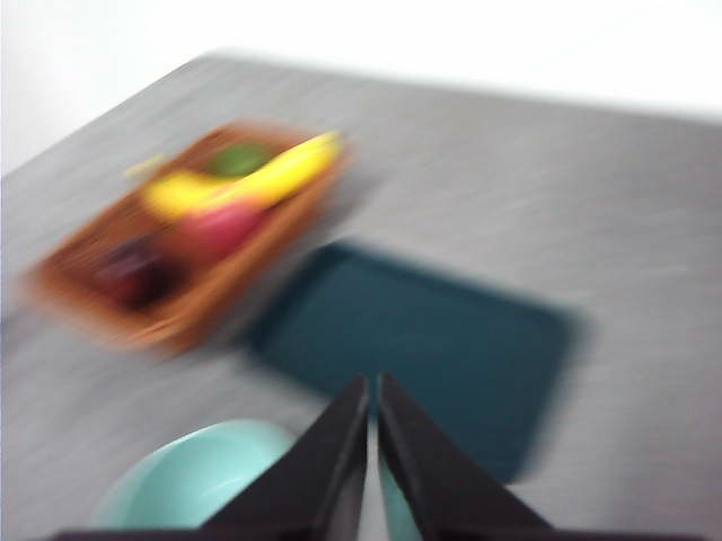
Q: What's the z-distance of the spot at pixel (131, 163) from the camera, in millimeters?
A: Approximately 725 mm
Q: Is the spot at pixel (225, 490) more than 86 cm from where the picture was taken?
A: No
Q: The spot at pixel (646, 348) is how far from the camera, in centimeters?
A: Approximately 40.9 cm
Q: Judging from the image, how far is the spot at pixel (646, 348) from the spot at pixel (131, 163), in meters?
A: Approximately 0.678 m
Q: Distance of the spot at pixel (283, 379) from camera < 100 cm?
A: Yes
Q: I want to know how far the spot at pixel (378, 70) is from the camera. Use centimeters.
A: Approximately 79.9 cm
